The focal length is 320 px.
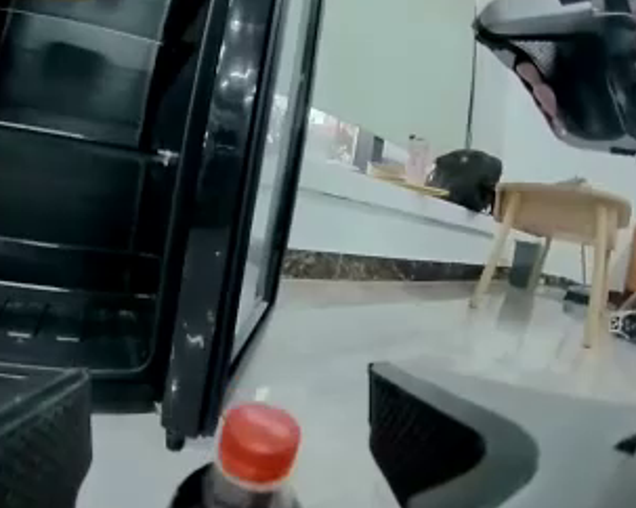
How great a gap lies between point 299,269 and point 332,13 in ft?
3.660

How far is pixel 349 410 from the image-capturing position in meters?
0.412

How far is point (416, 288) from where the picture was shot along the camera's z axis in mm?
1337

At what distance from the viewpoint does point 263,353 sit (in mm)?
501

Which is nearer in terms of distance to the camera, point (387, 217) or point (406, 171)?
point (387, 217)

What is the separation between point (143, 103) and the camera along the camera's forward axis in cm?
45.8

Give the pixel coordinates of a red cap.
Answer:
(259, 443)

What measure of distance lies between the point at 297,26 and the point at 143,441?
2.192 feet

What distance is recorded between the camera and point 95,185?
0.343m

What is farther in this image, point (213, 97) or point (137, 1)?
point (137, 1)

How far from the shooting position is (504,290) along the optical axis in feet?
5.885

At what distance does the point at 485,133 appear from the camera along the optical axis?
202.0 centimetres

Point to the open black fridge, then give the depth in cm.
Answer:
(30, 108), 34.2 cm

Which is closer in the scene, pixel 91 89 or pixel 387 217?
pixel 91 89

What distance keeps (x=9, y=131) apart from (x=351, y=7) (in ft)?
5.081

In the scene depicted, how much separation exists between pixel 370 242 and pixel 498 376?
2.289ft

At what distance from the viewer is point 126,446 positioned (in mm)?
234

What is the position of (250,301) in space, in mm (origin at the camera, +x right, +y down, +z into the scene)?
(-108, 79, 513)

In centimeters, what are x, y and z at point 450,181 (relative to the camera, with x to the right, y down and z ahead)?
(71.4, -37.0, 167.4)
